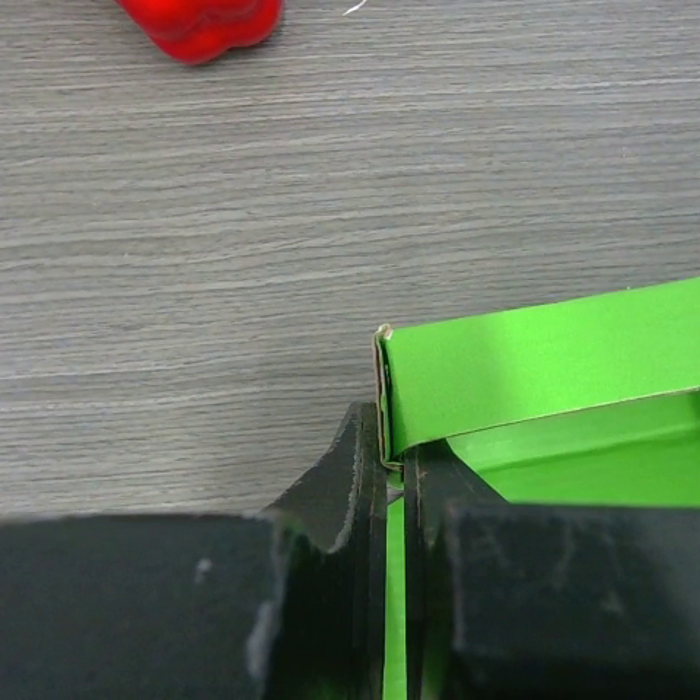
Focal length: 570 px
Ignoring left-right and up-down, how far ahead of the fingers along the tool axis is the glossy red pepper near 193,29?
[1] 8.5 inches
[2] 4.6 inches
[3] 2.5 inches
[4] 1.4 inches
2
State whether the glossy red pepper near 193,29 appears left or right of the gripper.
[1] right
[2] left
2
